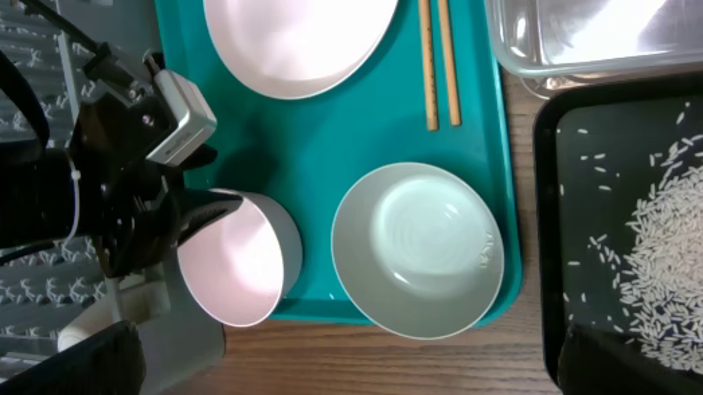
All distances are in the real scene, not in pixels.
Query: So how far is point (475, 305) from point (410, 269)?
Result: 6.3 cm
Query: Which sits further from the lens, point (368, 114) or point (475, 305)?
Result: Point (368, 114)
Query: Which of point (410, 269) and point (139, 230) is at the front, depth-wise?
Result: Point (139, 230)
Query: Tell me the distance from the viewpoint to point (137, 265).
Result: 28.4 cm
